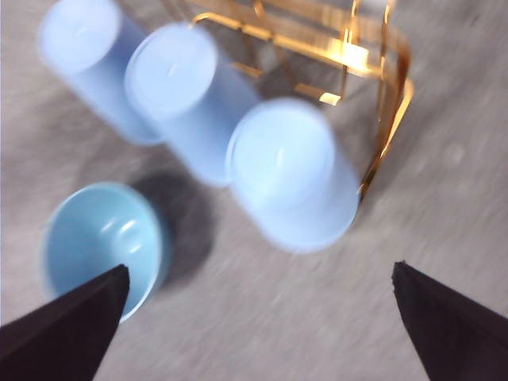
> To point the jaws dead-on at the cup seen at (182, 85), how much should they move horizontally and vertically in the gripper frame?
left by 4.5 centimetres, up by 5.4 centimetres
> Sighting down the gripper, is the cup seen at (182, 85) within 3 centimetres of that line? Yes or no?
no
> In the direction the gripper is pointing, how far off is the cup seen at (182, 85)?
~10.7 centimetres
